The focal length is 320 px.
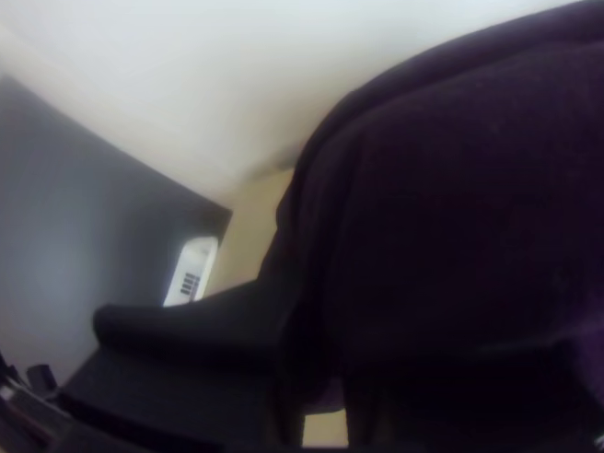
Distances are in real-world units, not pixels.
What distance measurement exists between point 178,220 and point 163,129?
2.433ft

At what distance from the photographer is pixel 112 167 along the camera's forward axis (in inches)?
55.64

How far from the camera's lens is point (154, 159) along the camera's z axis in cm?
133.6

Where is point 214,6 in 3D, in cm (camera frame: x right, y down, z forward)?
(-15.5, -35.7, 42.0)

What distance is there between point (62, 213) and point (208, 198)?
2.701ft

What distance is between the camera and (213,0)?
0.41m

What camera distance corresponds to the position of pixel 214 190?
1425 mm

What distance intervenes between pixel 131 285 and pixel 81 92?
0.98 metres

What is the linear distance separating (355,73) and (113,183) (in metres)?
1.42

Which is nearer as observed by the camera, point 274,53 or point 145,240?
point 274,53

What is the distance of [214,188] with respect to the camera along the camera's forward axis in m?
1.39

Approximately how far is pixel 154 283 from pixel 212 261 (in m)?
0.99

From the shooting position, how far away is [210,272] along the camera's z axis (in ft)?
2.46

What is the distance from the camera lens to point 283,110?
26.01 inches

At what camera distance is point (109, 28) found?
527mm

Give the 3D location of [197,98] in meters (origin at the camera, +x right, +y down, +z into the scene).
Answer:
(-0.269, -0.311, 0.718)

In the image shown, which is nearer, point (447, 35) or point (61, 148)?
point (447, 35)

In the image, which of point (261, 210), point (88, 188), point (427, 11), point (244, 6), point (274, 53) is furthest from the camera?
point (88, 188)

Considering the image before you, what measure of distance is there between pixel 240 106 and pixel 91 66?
0.53 meters

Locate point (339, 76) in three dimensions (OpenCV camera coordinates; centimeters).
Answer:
(6.2, -25.9, 50.3)

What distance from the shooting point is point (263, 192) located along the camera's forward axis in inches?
27.26

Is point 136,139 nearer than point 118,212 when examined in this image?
Yes

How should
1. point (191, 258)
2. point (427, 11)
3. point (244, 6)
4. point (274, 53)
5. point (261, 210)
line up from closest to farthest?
point (427, 11) < point (244, 6) < point (274, 53) < point (261, 210) < point (191, 258)
